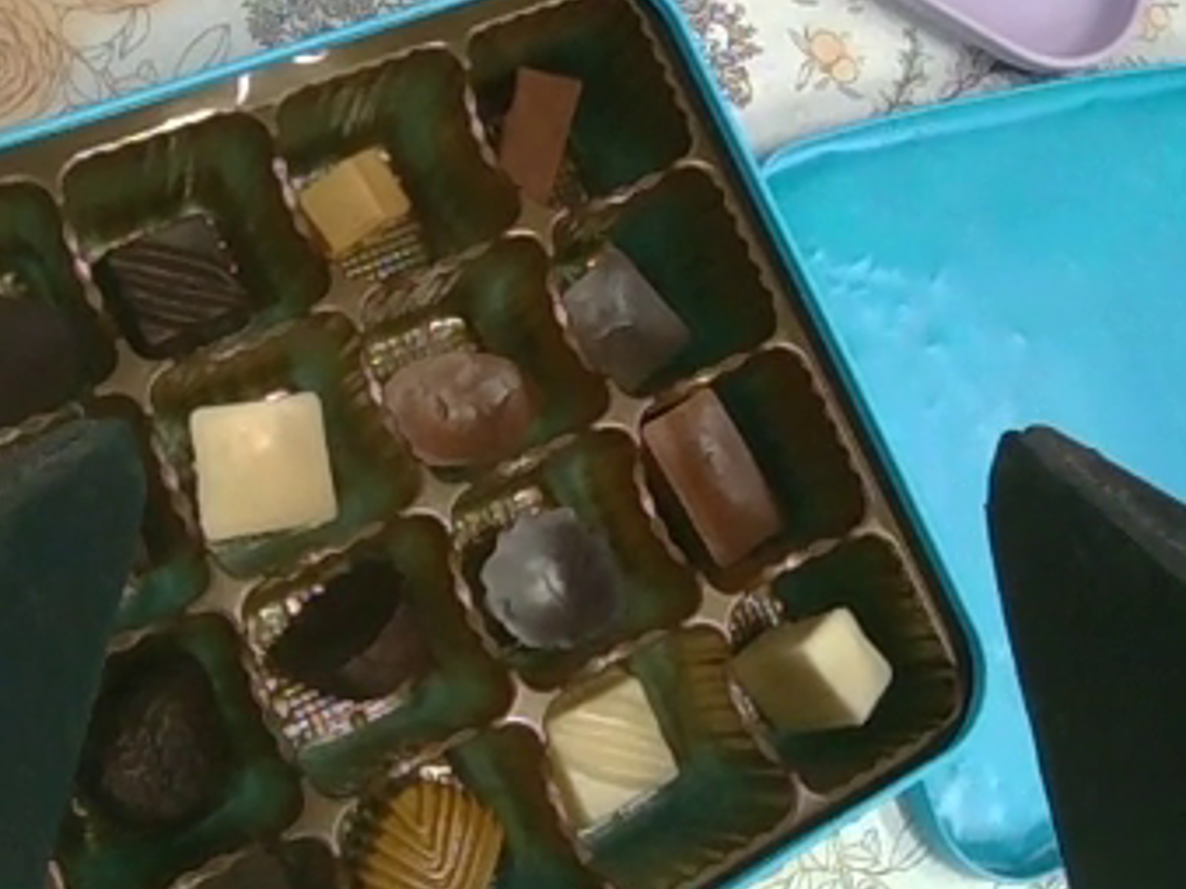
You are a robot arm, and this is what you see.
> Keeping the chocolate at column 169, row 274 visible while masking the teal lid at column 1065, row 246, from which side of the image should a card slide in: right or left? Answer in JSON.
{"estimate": "right"}
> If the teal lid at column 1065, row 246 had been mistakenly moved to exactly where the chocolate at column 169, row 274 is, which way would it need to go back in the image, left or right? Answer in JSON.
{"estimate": "right"}
